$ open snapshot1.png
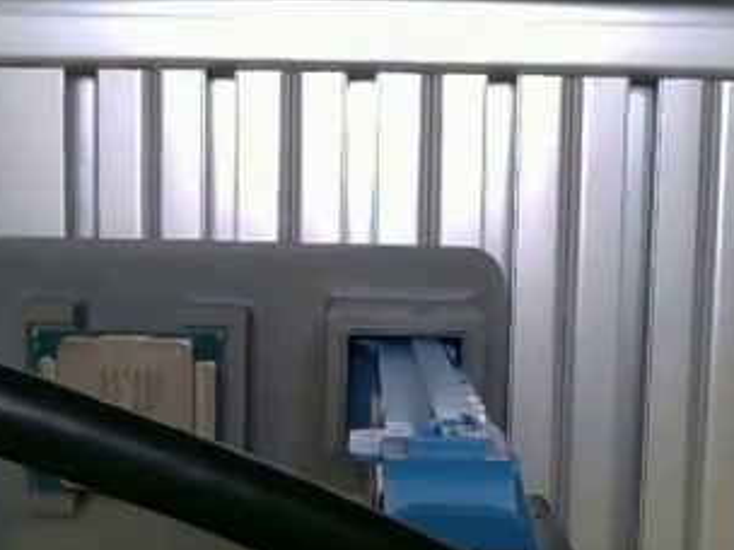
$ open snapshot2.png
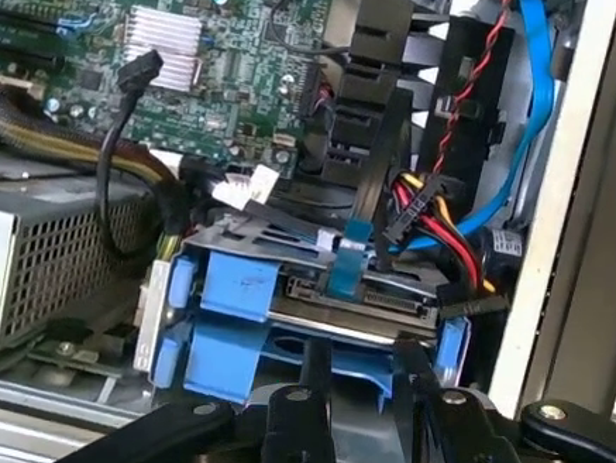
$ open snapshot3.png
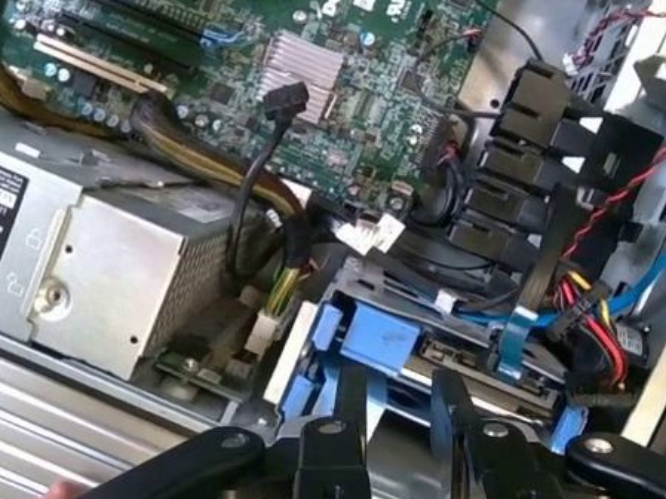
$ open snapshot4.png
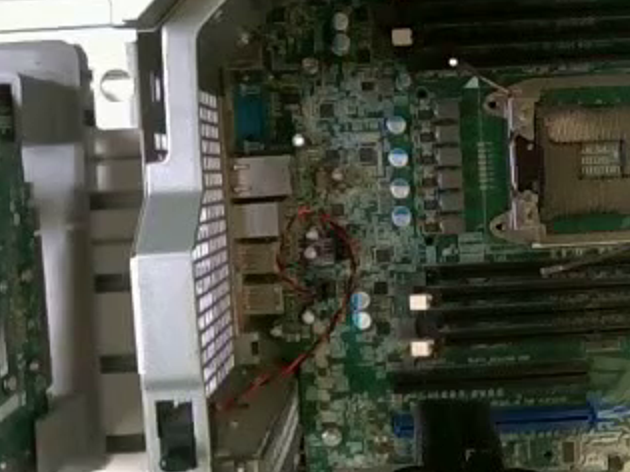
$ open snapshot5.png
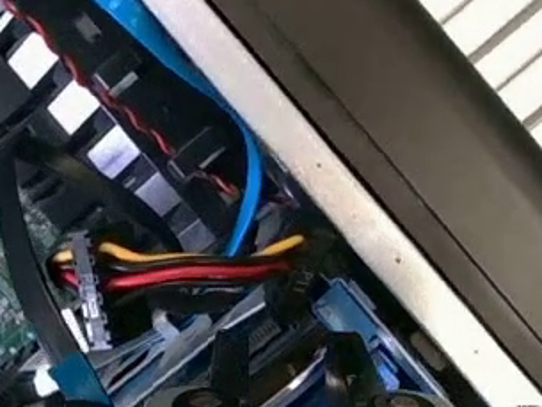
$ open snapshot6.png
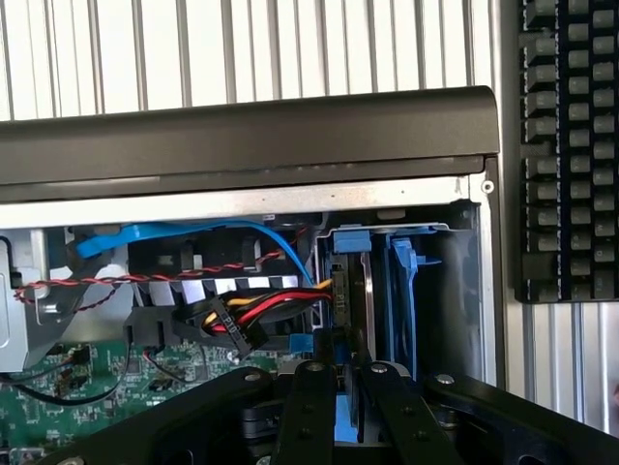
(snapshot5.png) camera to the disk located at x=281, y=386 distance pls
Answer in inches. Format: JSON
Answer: {"value_in": 7.4}
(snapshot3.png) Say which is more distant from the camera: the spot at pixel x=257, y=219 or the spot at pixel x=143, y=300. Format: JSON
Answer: {"value": "spot at pixel x=257, y=219"}
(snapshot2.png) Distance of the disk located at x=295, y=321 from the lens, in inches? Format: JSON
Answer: {"value_in": 8.6}
